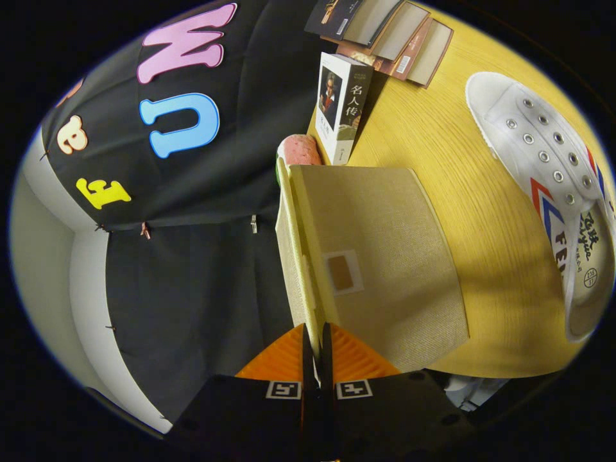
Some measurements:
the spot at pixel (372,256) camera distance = 180 millimetres
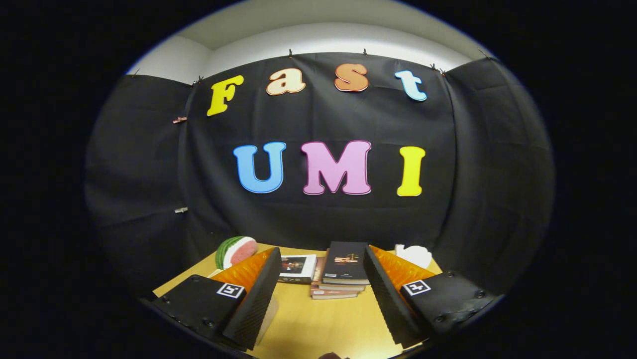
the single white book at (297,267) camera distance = 592 millimetres
